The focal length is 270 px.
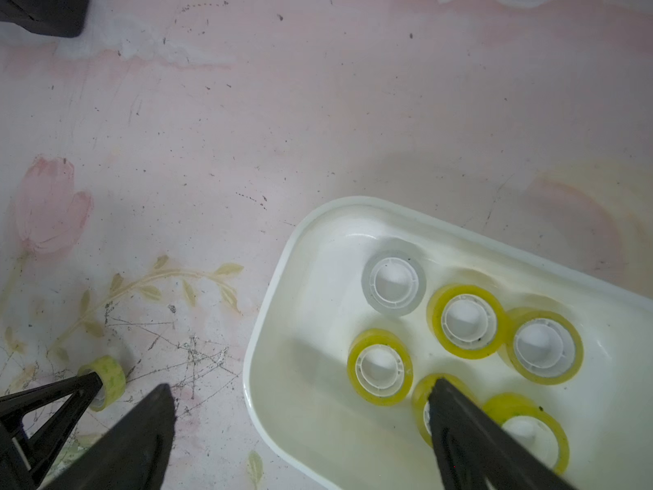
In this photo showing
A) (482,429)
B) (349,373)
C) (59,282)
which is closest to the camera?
(482,429)

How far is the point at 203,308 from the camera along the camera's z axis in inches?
9.93

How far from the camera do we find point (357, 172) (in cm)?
24.4

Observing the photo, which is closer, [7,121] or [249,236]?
[249,236]

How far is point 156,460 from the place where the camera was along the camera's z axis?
8.0 centimetres

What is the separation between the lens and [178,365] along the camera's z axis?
25.2cm

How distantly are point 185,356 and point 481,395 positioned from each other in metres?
0.254

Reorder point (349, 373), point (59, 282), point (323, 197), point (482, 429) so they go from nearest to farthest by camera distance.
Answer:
point (482, 429) < point (349, 373) < point (323, 197) < point (59, 282)

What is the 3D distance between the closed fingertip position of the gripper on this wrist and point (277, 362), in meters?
0.158

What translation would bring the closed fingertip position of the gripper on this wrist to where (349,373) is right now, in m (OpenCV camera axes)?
(0.027, 0.044, 0.124)

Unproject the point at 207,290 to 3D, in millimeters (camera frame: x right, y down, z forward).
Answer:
(-114, 40, 253)

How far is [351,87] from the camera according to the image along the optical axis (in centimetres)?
24.9

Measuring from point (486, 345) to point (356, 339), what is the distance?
0.092 m

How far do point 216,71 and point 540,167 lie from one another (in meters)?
0.297

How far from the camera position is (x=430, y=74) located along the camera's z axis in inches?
9.53

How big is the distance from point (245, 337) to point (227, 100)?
214mm

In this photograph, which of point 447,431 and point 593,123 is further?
point 593,123

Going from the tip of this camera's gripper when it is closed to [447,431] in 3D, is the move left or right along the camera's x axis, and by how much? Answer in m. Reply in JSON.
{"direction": "right", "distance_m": 0.046}

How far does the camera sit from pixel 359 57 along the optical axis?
249 mm

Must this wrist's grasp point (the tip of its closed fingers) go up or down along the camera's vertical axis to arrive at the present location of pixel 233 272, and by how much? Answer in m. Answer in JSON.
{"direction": "up", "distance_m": 0.025}

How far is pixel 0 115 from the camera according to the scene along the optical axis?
29.0 centimetres

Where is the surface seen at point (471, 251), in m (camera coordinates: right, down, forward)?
(0.113, 0.005, 0.230)

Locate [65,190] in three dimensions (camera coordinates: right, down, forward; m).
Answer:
(-0.292, -0.057, 0.276)

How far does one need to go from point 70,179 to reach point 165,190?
0.123m

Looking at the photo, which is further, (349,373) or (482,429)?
(349,373)

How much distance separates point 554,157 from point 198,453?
380 mm

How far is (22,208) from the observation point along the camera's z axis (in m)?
0.280
